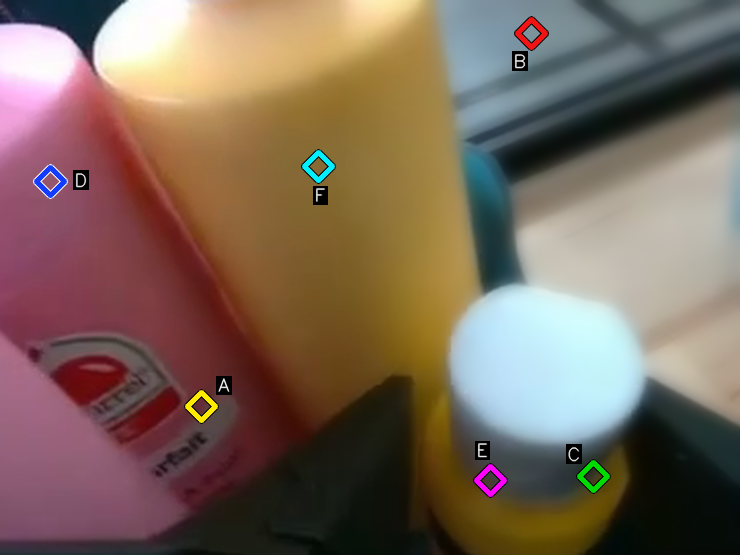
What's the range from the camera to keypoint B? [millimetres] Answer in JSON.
{"answer_mm": 2012}

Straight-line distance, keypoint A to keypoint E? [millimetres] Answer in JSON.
{"answer_mm": 56}

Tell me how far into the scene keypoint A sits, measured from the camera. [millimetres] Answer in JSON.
{"answer_mm": 119}

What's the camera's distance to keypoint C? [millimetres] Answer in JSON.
{"answer_mm": 84}

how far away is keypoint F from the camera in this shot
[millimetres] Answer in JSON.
{"answer_mm": 88}

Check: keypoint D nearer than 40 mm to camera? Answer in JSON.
{"answer": false}

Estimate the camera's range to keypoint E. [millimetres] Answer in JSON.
{"answer_mm": 85}

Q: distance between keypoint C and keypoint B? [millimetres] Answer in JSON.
{"answer_mm": 2131}

